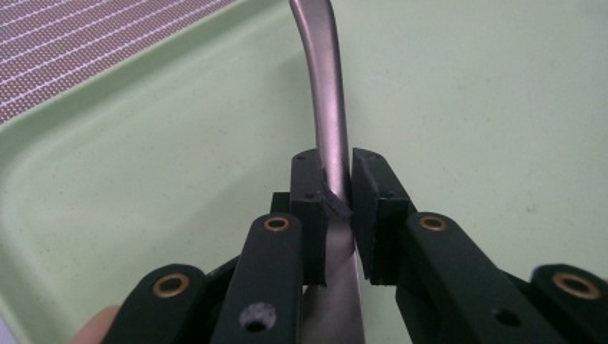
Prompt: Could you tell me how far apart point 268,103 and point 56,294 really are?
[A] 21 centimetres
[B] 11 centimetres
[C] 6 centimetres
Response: B

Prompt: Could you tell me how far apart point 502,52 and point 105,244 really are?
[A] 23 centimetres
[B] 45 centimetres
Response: A

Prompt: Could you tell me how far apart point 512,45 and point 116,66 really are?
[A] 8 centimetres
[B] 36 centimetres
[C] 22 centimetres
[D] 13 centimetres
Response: C

